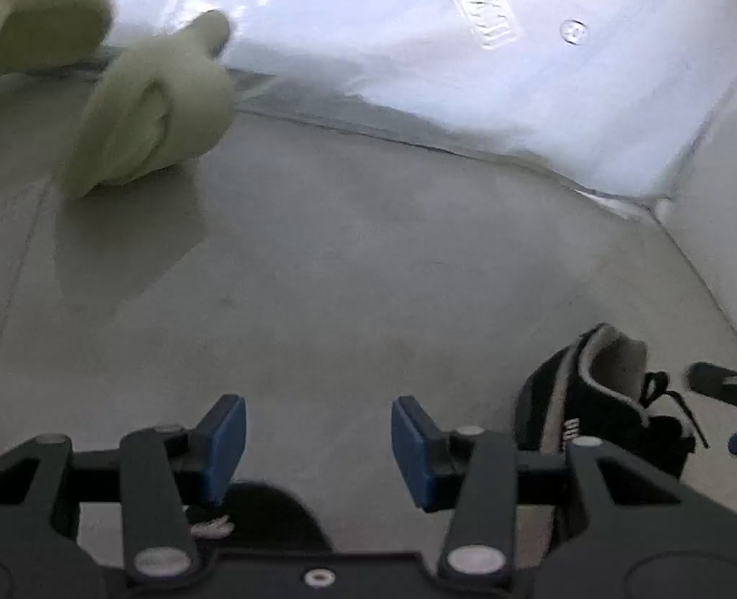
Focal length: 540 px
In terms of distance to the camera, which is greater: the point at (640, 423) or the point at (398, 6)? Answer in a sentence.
Ranking the point at (640, 423) and the point at (398, 6) by depth, the farther comes out as the point at (398, 6).
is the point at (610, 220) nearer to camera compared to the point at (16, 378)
no
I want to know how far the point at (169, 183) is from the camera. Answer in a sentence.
In this image, the depth of the point at (169, 183) is roughly 36.9 centimetres.
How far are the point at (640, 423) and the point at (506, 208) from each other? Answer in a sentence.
The segment joining the point at (640, 423) and the point at (506, 208) has a length of 34.1 centimetres.
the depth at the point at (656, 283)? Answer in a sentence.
The camera sees the point at (656, 283) at a depth of 59.7 centimetres.
